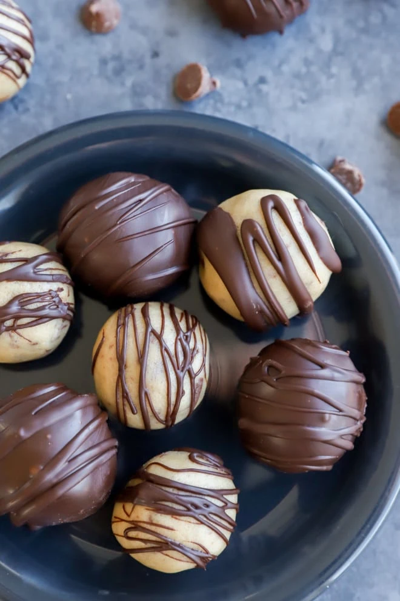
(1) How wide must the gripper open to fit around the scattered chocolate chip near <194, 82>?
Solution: 1.0 cm.
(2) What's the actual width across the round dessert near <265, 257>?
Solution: 3.4 cm.
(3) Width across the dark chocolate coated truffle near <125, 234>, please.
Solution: 3.2 cm.
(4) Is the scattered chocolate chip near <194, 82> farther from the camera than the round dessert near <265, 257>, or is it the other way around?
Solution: The scattered chocolate chip.
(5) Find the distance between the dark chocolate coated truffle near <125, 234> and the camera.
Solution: 20.5 cm.
